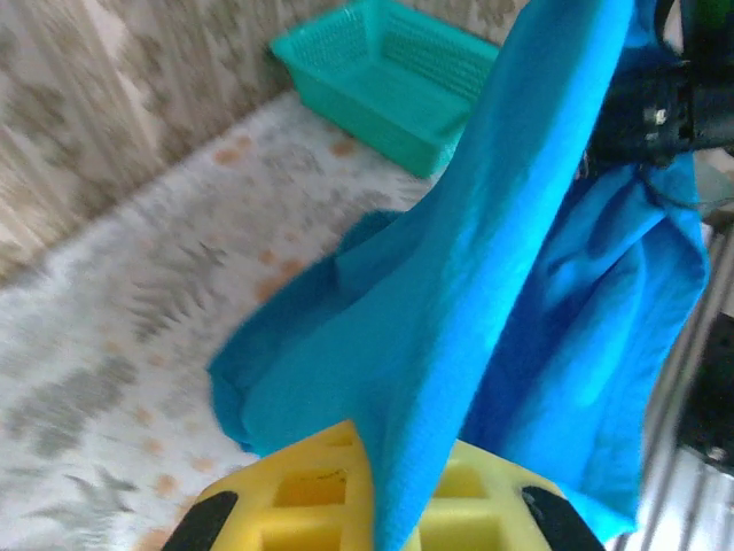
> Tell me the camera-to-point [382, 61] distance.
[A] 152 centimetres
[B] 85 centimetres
[B]
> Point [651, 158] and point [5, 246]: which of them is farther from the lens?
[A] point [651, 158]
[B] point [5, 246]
[B]
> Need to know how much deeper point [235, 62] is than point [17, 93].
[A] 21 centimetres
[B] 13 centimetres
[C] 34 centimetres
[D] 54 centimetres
[A]
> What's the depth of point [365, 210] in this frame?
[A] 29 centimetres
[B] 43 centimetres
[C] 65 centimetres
[C]
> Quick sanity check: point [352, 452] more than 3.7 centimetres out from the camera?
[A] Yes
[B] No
[A]
